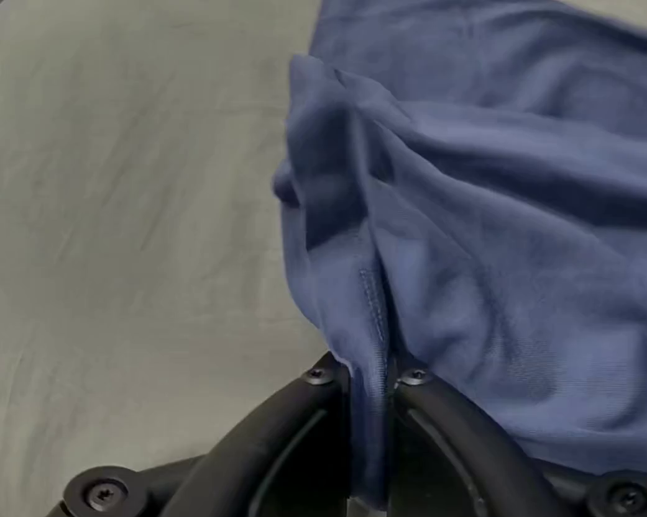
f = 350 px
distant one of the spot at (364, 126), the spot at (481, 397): spot at (364, 126)
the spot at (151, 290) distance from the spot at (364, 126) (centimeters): 12.2
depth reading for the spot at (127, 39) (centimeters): 19.5
